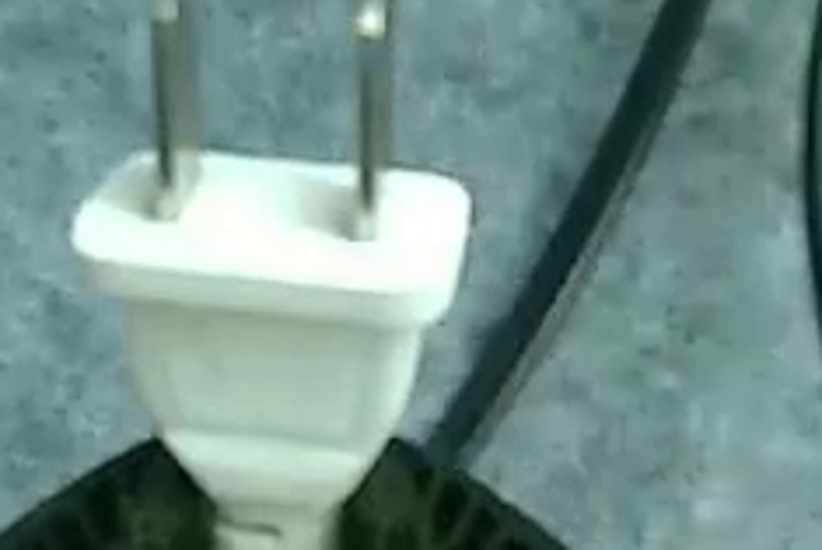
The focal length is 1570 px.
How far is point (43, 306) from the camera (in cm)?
15.9
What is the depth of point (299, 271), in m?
0.096
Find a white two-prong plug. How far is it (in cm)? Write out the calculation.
Location: (281, 289)
Edges: (73, 247), (413, 367)
Apparent span = sqrt((413 - 73)^2 + (367 - 247)^2) = 361 px
Physical span: about 2.3 cm
Distance from the camera = focal length * physical span / apparent span = 1570 * 2.3 / 361 = 10.0 cm
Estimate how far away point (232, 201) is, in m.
0.100
